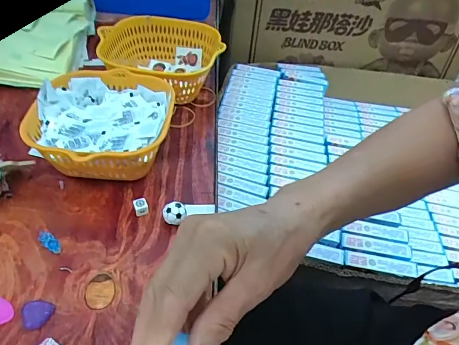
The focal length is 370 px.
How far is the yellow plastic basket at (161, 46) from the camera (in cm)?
50.0
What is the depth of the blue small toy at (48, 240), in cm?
33.2
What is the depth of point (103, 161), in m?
0.37
